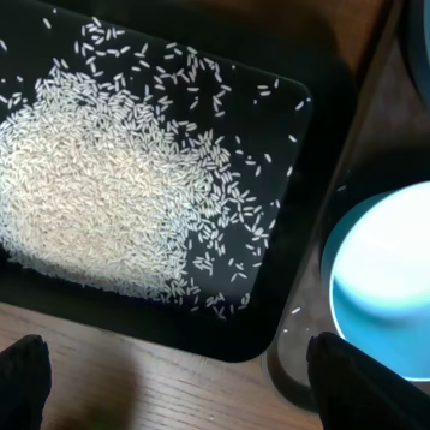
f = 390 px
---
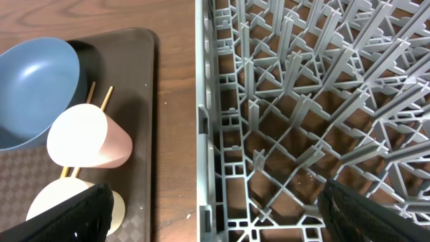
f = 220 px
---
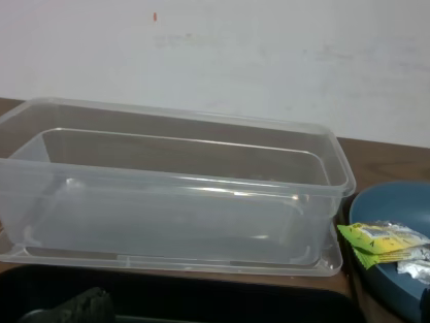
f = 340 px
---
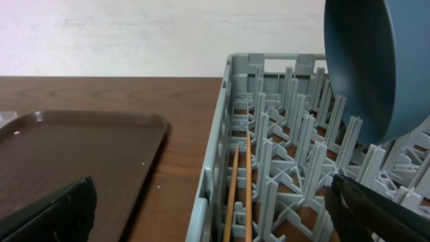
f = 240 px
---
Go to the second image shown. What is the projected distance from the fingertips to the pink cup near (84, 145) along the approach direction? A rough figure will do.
140 millimetres
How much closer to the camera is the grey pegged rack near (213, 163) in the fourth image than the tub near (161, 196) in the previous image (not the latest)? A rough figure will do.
64 millimetres
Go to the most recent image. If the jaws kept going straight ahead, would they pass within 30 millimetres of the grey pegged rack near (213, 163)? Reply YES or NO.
NO
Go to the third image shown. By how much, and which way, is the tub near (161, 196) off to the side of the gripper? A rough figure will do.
85 millimetres to the left
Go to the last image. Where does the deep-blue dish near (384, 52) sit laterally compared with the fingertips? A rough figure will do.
206 millimetres to the right
